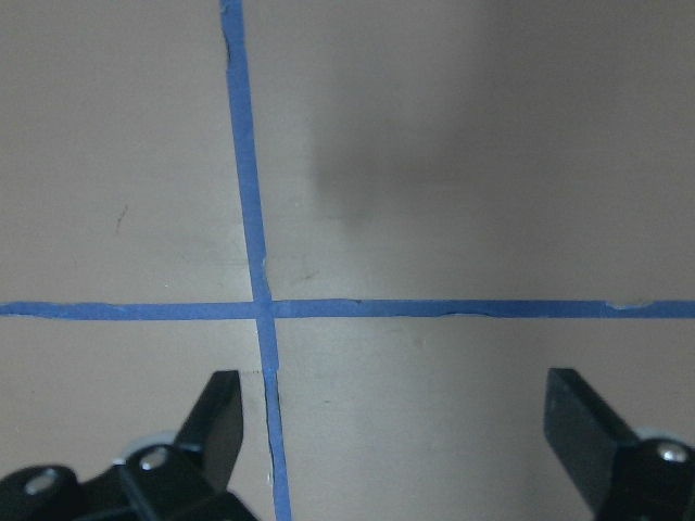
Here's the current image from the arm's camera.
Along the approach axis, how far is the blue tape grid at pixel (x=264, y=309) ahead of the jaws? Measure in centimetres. 11.2 centimetres
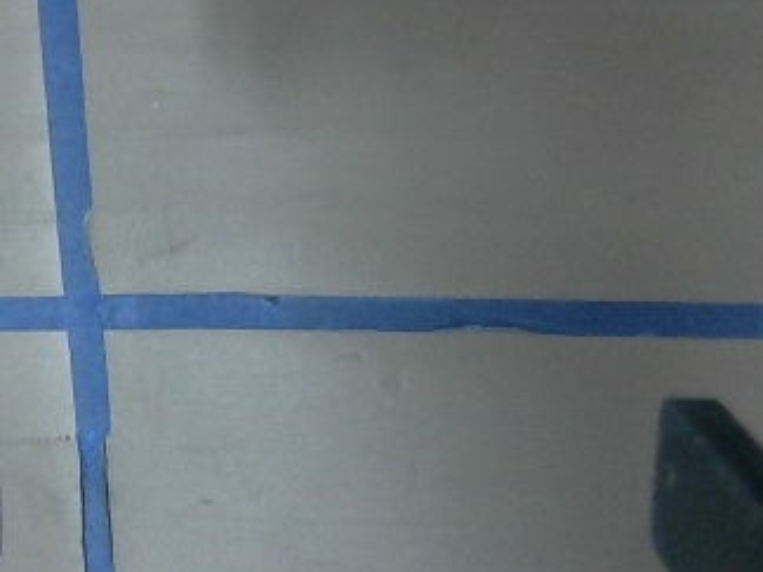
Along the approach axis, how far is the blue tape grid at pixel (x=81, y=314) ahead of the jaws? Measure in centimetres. 13.2 centimetres
